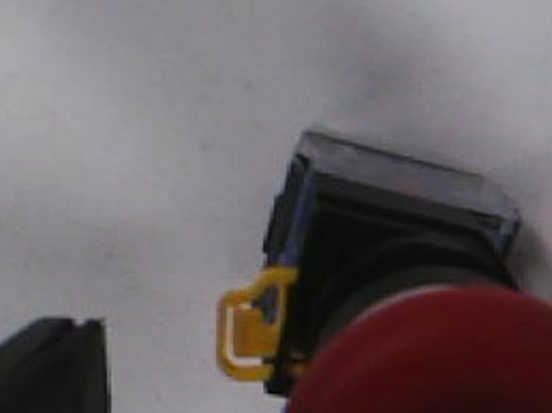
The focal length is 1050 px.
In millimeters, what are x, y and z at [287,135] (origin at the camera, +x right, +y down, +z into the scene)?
(2, -12, 172)

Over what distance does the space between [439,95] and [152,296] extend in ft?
0.190

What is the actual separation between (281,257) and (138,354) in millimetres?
42

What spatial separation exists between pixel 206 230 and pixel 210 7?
37 millimetres

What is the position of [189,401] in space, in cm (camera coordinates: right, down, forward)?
(-1.4, 3.3, 18.5)

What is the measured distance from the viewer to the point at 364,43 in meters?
0.168

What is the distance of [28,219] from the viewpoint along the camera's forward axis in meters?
0.175

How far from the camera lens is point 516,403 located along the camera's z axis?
103 millimetres

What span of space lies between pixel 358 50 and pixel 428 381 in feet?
0.256

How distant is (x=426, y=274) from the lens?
12.6cm

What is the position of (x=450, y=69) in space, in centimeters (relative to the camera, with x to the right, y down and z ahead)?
(2.8, -2.2, 17.0)

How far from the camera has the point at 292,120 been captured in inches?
6.76

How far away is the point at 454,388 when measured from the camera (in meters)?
0.103

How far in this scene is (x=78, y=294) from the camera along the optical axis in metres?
0.179

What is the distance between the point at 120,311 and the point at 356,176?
1.97 inches

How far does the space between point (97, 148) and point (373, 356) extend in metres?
0.081

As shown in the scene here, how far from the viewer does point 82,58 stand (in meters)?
0.167

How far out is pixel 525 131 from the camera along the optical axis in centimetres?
17.3
